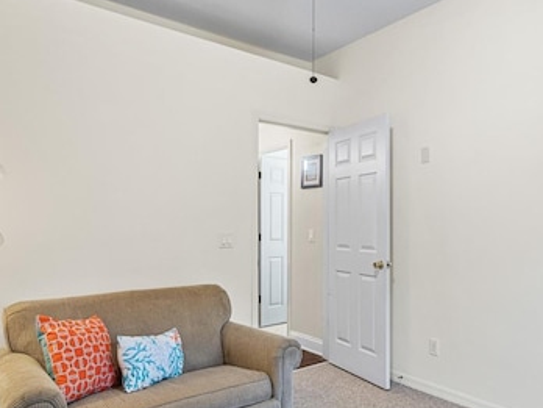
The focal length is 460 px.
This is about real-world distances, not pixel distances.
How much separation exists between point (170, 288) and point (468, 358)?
2015 millimetres

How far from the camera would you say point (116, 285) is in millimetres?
2959

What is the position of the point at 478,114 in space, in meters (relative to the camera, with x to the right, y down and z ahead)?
(1.38, -0.59, 2.99)

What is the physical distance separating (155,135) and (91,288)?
1.06m

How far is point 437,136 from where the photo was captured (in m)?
3.24

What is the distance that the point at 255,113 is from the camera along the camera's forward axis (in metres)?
3.62

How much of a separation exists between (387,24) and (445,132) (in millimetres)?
1061

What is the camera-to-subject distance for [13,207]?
106 inches

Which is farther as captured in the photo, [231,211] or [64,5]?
[231,211]

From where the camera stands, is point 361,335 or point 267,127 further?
point 267,127

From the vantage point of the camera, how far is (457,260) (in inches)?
120

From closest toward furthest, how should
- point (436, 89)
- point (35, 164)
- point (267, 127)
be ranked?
point (35, 164) → point (436, 89) → point (267, 127)

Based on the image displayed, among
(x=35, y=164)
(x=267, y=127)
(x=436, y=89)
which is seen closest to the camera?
(x=35, y=164)

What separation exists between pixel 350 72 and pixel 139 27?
1786mm

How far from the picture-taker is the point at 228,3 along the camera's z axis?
342 cm

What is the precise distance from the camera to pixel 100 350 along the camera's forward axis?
2261 mm

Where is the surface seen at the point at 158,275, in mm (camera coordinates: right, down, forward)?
(-743, 486, 3118)

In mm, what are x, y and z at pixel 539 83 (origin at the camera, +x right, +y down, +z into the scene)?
(1599, -714, 2658)

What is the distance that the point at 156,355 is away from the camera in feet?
7.71

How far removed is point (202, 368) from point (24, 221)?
51.0 inches

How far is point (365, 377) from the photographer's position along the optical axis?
348 centimetres

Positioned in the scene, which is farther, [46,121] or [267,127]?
[267,127]

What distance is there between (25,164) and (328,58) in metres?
2.74
